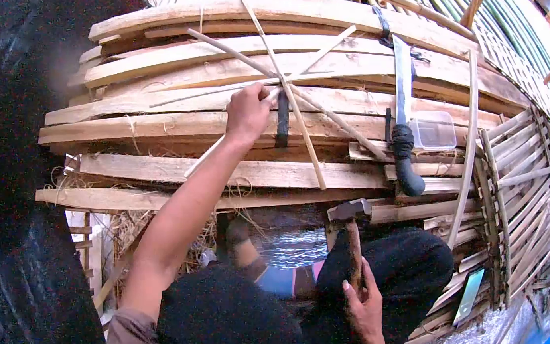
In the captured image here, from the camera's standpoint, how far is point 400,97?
1.505 feet

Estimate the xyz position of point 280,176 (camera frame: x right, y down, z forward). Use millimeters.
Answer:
(10, 9, 478)

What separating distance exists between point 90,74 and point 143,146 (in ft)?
0.846

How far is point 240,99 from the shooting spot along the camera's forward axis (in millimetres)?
382

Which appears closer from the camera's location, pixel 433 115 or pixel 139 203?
pixel 433 115

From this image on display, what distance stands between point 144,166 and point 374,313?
1.765 feet

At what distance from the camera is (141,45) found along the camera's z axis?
0.512 metres

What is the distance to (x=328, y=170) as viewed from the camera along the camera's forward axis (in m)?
0.481

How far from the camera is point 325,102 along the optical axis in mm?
467

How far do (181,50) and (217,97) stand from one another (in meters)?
0.147

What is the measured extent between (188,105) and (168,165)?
0.429 feet

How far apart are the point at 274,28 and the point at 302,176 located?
329 mm

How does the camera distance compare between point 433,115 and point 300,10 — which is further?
point 300,10

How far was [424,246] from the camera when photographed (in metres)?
0.414

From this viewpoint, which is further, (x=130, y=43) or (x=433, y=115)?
(x=130, y=43)

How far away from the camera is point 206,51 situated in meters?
0.461

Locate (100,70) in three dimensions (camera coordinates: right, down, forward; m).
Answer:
(-0.418, -0.254, 0.446)

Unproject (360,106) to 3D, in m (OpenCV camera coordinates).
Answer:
(0.176, -0.135, 0.469)

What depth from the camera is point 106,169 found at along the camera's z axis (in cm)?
46.9

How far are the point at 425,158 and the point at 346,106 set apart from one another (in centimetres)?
19.6

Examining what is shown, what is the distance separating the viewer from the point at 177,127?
460mm
